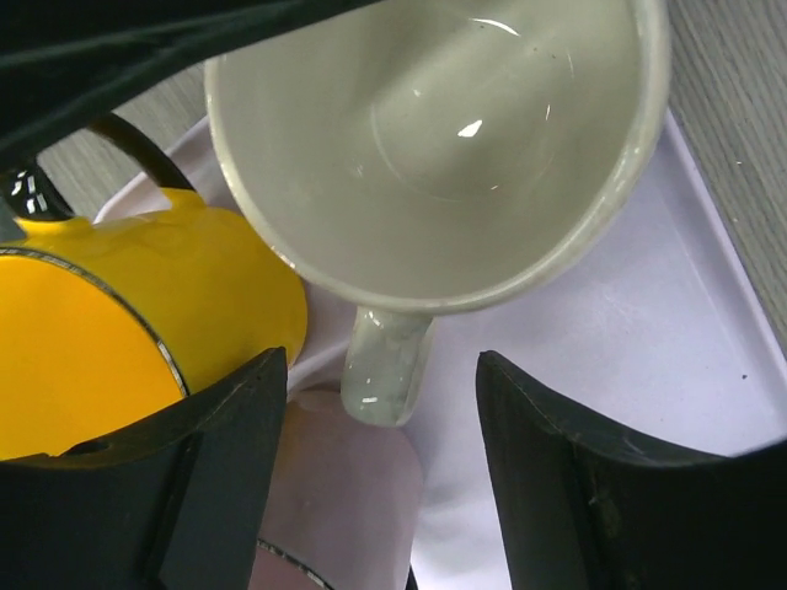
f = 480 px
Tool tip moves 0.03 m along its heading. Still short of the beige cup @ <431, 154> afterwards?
Yes
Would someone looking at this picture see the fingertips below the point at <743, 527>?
No.
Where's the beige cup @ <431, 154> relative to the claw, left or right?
From what I can see, right.
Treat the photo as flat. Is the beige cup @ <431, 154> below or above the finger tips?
In the photo, the beige cup @ <431, 154> is above the finger tips.
